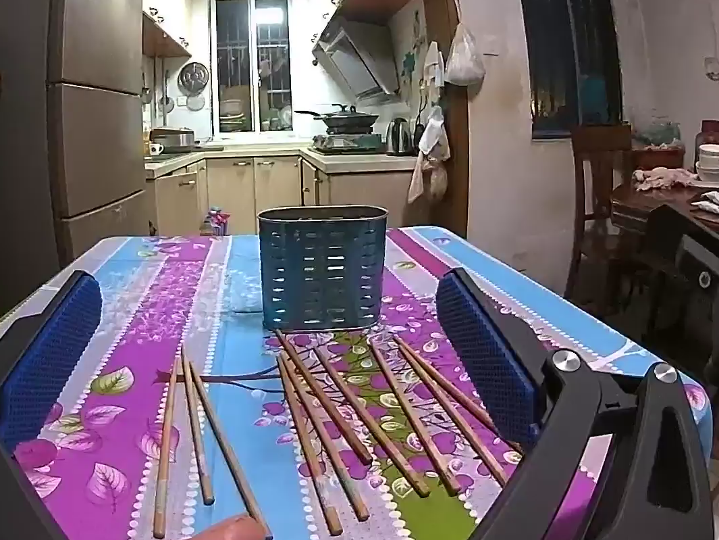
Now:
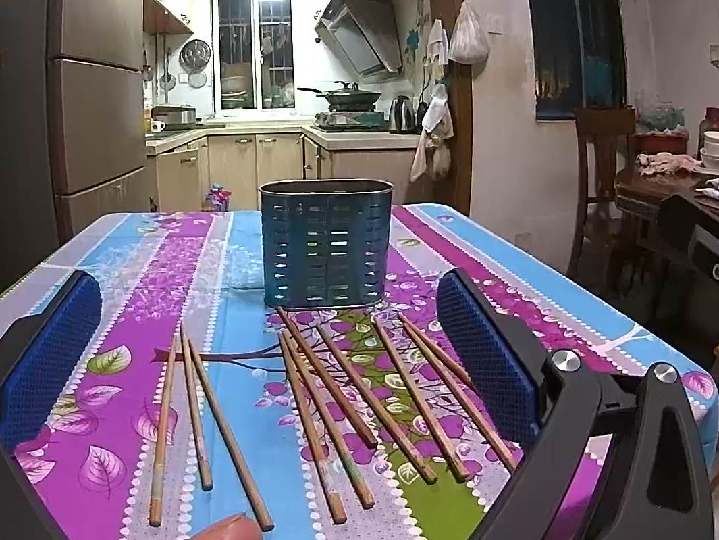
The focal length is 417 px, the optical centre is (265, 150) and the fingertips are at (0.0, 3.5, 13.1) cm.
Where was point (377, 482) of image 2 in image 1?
[372, 497]
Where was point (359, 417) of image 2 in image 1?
[355, 435]
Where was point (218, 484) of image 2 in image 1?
[219, 499]
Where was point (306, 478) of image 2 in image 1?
[303, 493]
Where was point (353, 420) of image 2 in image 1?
[349, 438]
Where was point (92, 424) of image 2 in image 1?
[96, 442]
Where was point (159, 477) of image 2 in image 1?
[162, 492]
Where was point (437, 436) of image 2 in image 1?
[430, 452]
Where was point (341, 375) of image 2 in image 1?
[338, 395]
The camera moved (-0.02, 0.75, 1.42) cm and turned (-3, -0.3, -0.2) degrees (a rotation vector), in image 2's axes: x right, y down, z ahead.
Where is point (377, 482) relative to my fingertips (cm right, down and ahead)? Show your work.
Same point in image 1: (372, 497)
Lens distortion: too large to triangulate
Depth by eye ~ 19.9 cm
Right of the camera ~ 7.2 cm
Down from the camera ~ 21.6 cm
From the fingertips = (right, down, depth) - fingertips = (7.2, 21.6, 19.9) - (0.0, 3.5, 13.1) = (7.2, 18.1, 6.8) cm
Between the fingers? no
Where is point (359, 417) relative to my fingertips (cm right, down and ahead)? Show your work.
Same point in image 1: (355, 435)
Lens distortion: too large to triangulate
Depth by eye ~ 26.3 cm
Right of the camera ~ 7.1 cm
Down from the camera ~ 20.2 cm
From the fingertips = (right, down, depth) - fingertips = (7.1, 20.2, 26.3) - (0.0, 3.5, 13.1) = (7.1, 16.7, 13.2) cm
Between the fingers? no
